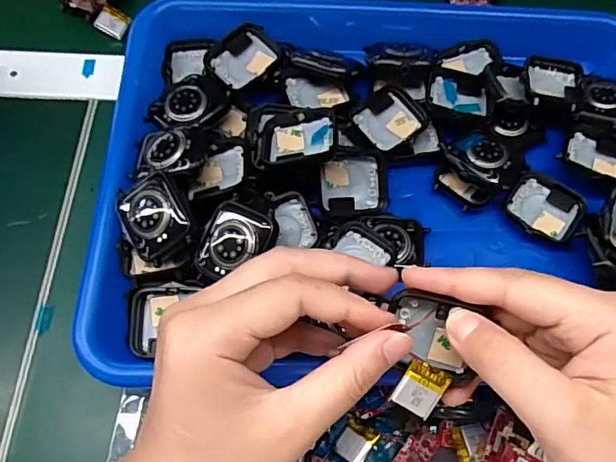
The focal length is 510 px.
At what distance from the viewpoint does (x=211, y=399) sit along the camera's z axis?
0.17m

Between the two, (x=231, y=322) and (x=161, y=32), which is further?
(x=161, y=32)

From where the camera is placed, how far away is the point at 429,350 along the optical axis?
8.31 inches

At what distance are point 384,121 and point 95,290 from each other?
18.8 cm

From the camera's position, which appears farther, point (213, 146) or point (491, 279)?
point (213, 146)

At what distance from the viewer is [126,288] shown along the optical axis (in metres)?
0.27

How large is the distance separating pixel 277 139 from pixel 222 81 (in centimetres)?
6.2

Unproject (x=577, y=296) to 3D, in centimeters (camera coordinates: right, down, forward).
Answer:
(9.8, 2.3, 17.4)

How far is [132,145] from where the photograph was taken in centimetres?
30.5

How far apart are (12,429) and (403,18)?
0.35m

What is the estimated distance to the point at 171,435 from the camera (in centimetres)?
17.4

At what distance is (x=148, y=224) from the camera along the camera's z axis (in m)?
0.27

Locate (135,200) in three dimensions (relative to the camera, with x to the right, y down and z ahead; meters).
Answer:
(-0.087, -0.014, 0.273)

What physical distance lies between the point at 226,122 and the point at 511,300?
214 millimetres

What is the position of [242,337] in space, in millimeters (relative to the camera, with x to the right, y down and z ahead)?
(-22, 36, 174)

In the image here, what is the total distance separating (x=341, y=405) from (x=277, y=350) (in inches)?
2.14

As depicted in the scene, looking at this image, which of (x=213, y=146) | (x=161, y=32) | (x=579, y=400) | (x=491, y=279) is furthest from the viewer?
(x=161, y=32)

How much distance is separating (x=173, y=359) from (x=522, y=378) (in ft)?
0.39

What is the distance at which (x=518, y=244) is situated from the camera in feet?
0.94

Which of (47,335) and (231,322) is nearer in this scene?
(231,322)

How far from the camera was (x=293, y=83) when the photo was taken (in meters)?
0.33

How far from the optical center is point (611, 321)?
0.540ft

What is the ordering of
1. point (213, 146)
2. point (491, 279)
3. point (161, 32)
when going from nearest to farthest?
point (491, 279) → point (213, 146) → point (161, 32)
